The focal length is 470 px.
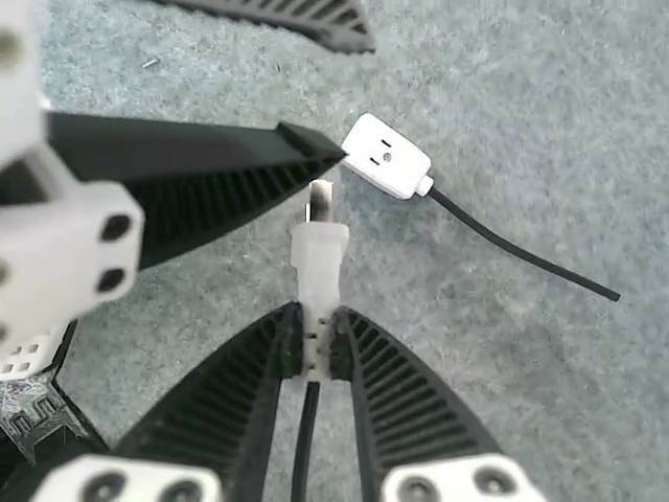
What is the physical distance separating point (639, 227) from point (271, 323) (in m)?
0.288

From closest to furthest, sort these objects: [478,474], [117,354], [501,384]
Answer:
[478,474] < [117,354] < [501,384]

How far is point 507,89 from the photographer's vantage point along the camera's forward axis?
0.306 metres

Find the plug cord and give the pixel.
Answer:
(305, 438)

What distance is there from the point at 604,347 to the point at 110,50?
357 mm

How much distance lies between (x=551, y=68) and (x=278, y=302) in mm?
233

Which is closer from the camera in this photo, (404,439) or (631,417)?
(404,439)

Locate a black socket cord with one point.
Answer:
(524, 255)

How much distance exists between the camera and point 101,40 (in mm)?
276

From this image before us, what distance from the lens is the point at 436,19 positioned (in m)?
0.302

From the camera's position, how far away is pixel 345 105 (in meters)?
0.293

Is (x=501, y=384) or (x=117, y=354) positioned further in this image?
(x=501, y=384)

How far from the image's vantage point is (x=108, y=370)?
0.891 ft

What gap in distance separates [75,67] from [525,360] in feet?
1.063

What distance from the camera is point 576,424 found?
305mm

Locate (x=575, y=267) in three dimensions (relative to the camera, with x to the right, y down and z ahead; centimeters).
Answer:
(15.0, 1.0, 30.8)

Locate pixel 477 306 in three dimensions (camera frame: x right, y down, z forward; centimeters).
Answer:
(8.4, 3.5, 29.8)

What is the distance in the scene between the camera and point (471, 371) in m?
0.297

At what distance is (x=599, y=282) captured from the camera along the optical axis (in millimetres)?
310
